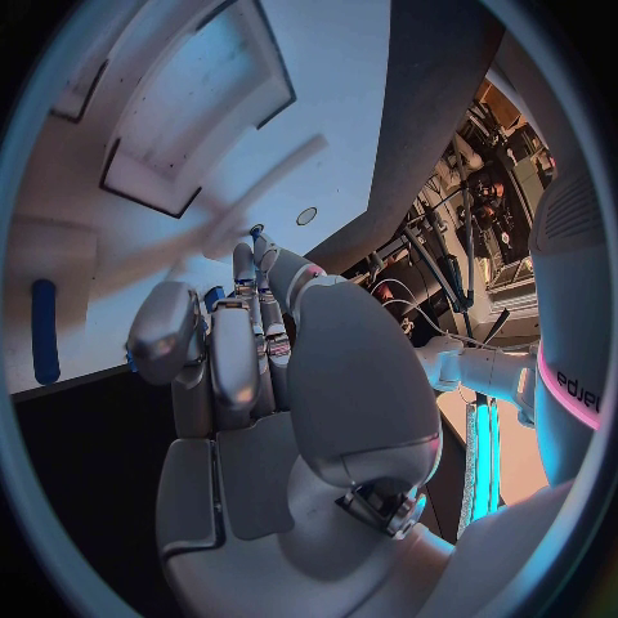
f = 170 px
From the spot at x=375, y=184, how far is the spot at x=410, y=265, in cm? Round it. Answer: My estimate is 137 centimetres.
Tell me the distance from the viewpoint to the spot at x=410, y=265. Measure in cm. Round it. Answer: It's 128 centimetres away.
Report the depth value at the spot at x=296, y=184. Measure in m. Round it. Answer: Around 0.12 metres.
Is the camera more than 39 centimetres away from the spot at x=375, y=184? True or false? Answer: false
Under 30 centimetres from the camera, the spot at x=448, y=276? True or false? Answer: false
